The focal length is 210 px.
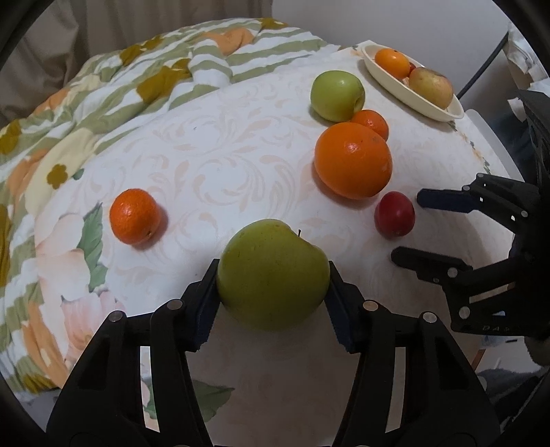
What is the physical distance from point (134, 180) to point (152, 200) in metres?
0.049

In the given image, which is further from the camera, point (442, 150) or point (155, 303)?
point (442, 150)

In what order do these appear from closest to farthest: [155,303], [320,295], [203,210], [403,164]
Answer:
[320,295] → [155,303] → [203,210] → [403,164]

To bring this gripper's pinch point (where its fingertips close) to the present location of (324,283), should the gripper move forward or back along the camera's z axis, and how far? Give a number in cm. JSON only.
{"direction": "back", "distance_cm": 4.3}

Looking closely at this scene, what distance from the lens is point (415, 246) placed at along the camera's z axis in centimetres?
14.2

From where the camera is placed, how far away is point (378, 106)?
0.214 m

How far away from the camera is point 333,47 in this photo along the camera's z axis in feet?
2.015

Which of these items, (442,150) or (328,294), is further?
(442,150)

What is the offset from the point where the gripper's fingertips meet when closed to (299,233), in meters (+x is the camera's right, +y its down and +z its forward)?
(0.018, -0.020, 0.008)

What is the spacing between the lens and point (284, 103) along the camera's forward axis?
7.63 inches

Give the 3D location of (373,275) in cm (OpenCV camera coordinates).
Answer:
(6.9, 4.5, 13.0)

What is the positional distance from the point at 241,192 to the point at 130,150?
0.115 meters

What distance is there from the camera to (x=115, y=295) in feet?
0.346

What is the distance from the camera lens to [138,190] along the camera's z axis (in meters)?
0.111

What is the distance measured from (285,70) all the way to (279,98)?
0.071 meters

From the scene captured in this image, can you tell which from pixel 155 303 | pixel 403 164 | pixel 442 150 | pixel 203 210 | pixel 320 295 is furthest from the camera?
pixel 442 150

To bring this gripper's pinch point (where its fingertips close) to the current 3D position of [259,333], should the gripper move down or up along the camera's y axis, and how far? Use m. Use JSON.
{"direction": "down", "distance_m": 0.038}

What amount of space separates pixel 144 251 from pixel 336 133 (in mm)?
150

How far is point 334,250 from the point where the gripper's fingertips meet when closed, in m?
0.043

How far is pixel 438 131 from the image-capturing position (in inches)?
8.56

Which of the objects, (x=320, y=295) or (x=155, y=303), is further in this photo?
(x=155, y=303)

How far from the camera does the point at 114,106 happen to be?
40.4cm

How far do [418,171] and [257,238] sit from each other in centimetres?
18.7

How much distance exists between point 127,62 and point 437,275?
3.437ft

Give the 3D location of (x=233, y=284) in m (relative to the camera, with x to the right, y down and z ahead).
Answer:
(-0.016, 0.029, 0.079)

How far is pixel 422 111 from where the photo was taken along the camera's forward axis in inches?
8.25

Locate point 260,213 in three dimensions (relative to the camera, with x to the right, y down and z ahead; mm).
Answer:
(-8, 2, 142)
